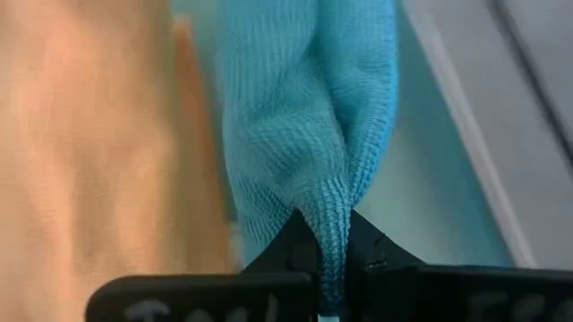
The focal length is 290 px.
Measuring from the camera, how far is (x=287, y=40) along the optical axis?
4.04 inches

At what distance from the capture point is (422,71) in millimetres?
194

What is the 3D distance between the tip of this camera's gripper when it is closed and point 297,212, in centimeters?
1.8

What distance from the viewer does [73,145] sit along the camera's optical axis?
129 mm

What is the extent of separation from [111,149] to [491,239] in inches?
8.63

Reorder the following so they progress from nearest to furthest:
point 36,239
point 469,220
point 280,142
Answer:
point 280,142, point 36,239, point 469,220

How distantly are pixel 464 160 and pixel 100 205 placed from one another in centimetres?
20.6

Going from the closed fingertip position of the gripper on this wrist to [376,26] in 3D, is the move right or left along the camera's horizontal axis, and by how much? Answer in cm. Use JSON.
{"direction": "right", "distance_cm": 2.3}

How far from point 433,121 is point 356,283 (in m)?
0.156

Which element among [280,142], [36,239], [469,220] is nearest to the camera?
[280,142]

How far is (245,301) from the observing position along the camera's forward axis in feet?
0.115

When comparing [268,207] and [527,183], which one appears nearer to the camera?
[268,207]

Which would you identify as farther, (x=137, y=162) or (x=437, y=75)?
(x=437, y=75)

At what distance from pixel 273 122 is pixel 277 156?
0.012m

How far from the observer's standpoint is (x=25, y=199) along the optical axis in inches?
4.90

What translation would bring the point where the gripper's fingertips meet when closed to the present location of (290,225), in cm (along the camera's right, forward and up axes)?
(-1.0, -2.7, 0.0)

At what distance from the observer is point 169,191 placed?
13.3cm

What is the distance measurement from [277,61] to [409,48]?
0.442ft

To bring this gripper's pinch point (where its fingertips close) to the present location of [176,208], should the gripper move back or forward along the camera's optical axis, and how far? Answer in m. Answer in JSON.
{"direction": "forward", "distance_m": 0.024}

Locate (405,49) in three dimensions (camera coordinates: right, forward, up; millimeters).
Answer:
(79, 195, 76)

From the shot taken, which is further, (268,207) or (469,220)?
(469,220)

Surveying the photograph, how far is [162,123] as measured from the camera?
13.7 cm

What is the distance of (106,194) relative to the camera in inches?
5.01

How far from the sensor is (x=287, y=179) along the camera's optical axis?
98 mm

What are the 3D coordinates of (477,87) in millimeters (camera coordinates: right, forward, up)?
(134, 203, 53)

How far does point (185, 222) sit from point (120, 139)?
0.048 meters

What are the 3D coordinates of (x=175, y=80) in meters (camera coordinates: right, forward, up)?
(-0.056, 0.145, 0.041)
